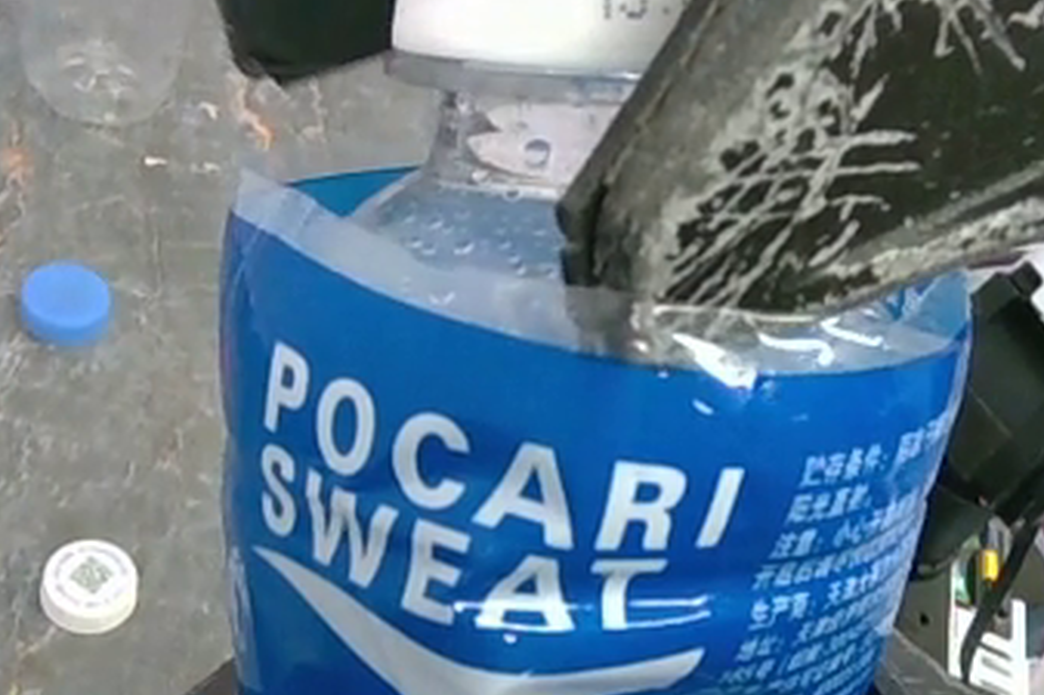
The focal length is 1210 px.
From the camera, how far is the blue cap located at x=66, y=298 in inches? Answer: about 18.2 in
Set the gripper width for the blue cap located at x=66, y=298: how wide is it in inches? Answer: about 1.3 in
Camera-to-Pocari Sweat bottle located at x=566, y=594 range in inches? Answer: about 3.0 in
